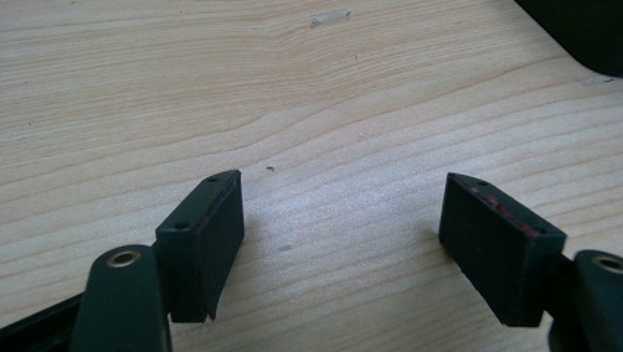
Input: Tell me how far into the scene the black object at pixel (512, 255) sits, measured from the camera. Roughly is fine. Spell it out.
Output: Seven centimetres.
